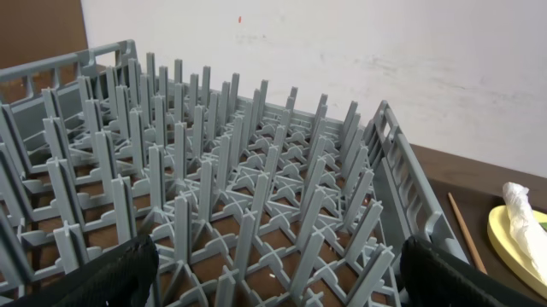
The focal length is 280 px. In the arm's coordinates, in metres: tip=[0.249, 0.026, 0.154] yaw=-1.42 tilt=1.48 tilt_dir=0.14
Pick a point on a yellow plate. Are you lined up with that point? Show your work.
Yellow plate: pixel (515, 259)
Going straight down, the gripper lands: below the image
Gap right in the image ≈ 0.318 m
Gap up in the image ≈ 0.151 m
Image right, in the arm's axes = (cos(yaw), sin(yaw)) = (cos(-1.42), sin(-1.42)) = (0.150, -0.989)
Image up, in the arm's axes = (-sin(yaw), cos(yaw)) = (0.989, 0.150)
Move = gap right · image right + gap up · image up = 0.318 · (0.150, -0.989) + 0.151 · (0.989, 0.150) = (0.197, -0.292) m
Target = tip + move = (0.249, 0.026) + (0.197, -0.292) = (0.446, -0.266) m
Distance to move = √(0.197² + (-0.292)²) = 0.352 m
Lined up (within 0.02 m)? 0.352 ≥ 0.02, so no
